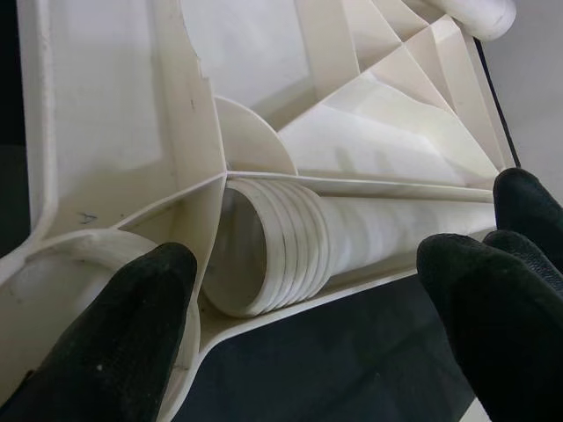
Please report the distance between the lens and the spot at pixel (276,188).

Around 12.7 cm.

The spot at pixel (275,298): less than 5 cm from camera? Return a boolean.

False

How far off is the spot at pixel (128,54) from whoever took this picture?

Around 15.7 cm.

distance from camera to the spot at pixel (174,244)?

Around 9.3 cm.

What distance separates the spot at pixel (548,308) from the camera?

Around 6.0 cm.

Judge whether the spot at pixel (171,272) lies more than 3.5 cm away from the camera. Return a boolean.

True

